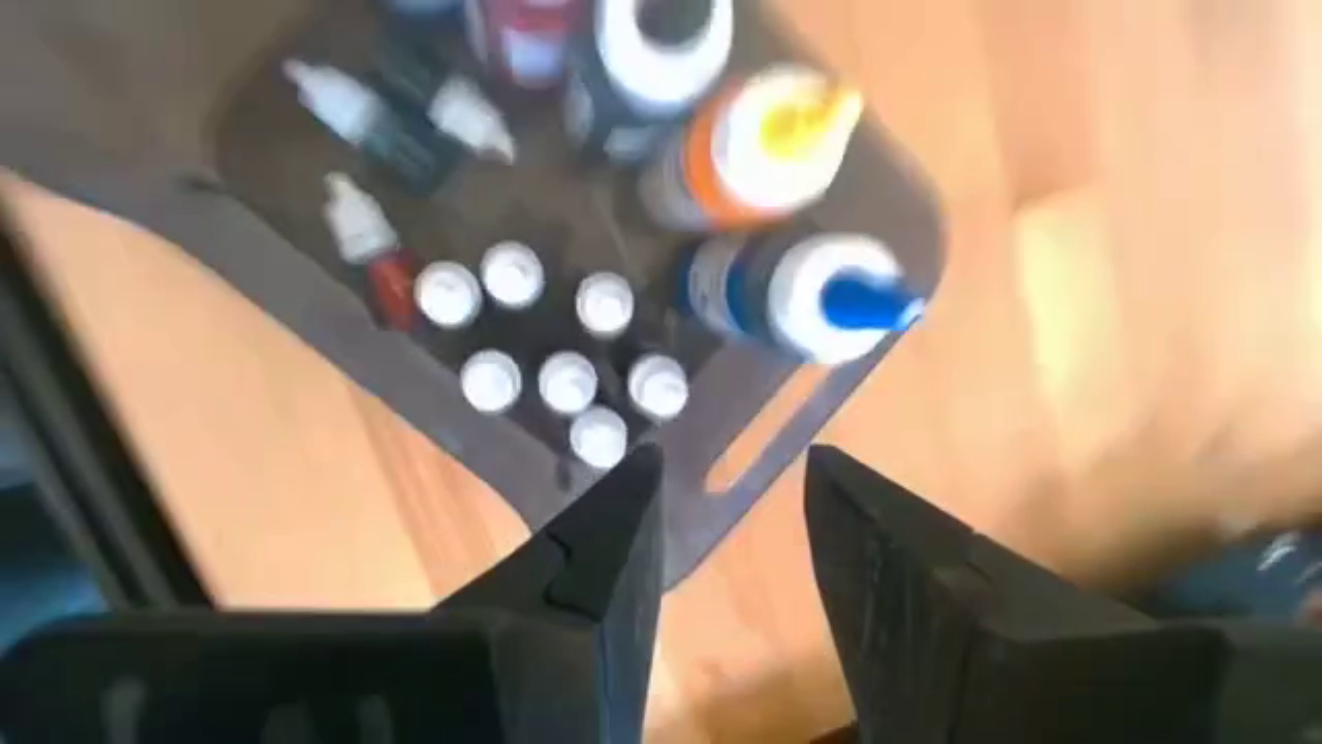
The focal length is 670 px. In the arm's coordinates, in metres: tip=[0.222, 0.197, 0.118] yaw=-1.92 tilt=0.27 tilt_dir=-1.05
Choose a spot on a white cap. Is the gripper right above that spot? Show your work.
White cap: at (600, 432)
Where the gripper would land: (629, 371)
Offset right in the picture ≈ -0.011 m
Offset up in the picture ≈ -0.020 m
Picture right, in the arm's axes = (cos(yaw), sin(yaw)) = (cos(-1.92), sin(-1.92)) = (-0.342, -0.940)
Picture up, in the arm's axes = (-sin(yaw), cos(yaw)) = (0.940, -0.342)
Move = offset right × picture right + offset up × picture up = -0.011 × (-0.342, -0.940) + (-0.020) × (0.940, -0.342) = (-0.015, 0.017) m
New position = tip + move = (0.222, 0.197) + (-0.015, 0.017) = (0.207, 0.214) m
Distance to move = √((-0.015)² + 0.017²) = 0.023 m
Lined up (within 0.02 m)? 0.023 ≥ 0.02, so no
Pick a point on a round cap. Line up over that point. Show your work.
Round cap: at (567, 379)
Where the gripper would land: (629, 371)
Offset right in the picture ≈ -0.021 m
Offset up in the picture ≈ -0.001 m
Picture right, in the arm's axes = (cos(yaw), sin(yaw)) = (cos(-1.92), sin(-1.92)) = (-0.342, -0.940)
Picture up, in the arm's axes = (-sin(yaw), cos(yaw)) = (0.940, -0.342)
Move = offset right × picture right + offset up × picture up = -0.021 × (-0.342, -0.940) + (-0.001) × (0.940, -0.342) = (0.006, 0.020) m
New position = tip + move = (0.222, 0.197) + (0.006, 0.020) = (0.228, 0.217) m
Distance to move = √(0.006² + 0.020²) = 0.021 m
Lined up already (within 0.02 m)? 0.021 ≥ 0.02, so no
